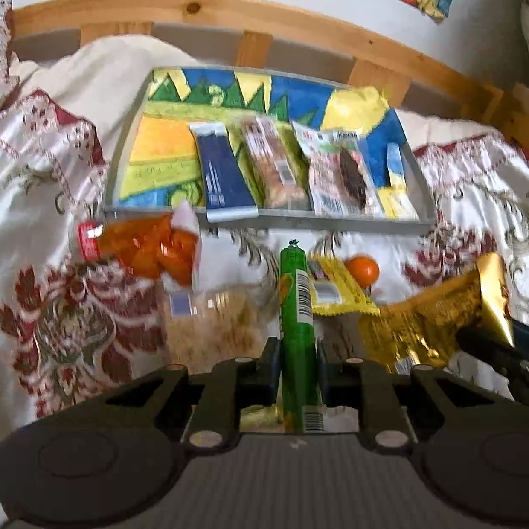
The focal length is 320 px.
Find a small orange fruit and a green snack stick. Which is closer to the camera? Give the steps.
Small orange fruit: pixel (363, 269), depth ≈ 28.6 cm
Green snack stick: pixel (297, 316), depth ≈ 15.9 cm
Comparison: 15.9 < 28.6
Answer: green snack stick
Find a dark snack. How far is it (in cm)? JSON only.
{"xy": [340, 175], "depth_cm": 35.0}
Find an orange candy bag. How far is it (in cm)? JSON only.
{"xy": [148, 248], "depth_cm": 22.2}
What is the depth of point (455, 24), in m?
0.423
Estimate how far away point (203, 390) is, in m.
0.079
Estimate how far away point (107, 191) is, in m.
0.243
